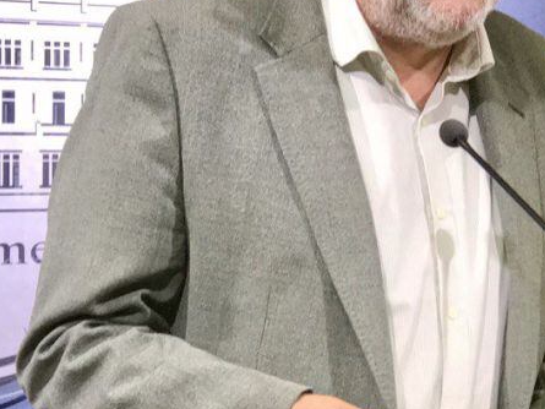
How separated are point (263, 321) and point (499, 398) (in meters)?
0.30

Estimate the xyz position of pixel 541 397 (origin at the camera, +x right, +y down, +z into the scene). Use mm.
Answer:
(306, 220, 1453)

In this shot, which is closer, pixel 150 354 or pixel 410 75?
pixel 150 354

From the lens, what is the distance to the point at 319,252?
132 cm

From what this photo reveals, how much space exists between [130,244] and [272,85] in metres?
0.24

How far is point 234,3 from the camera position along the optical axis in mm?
1425

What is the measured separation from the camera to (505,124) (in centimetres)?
147

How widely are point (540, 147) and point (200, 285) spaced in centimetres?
45

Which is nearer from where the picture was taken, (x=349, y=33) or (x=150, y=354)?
(x=150, y=354)

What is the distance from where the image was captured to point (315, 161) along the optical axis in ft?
4.40

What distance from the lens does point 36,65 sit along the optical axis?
2.29m

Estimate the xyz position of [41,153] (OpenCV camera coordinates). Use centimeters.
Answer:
(-41, -9, 230)

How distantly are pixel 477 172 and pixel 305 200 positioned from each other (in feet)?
0.82

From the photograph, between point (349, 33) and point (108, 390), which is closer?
point (108, 390)

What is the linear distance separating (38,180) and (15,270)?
0.53ft

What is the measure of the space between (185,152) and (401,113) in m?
0.28

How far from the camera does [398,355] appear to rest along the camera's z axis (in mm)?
1377

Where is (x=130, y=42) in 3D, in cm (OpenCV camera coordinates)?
(-15, -17, 136)

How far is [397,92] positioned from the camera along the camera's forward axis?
146 centimetres

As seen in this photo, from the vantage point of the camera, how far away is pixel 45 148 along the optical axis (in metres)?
2.30

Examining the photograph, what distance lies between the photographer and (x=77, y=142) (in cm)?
134
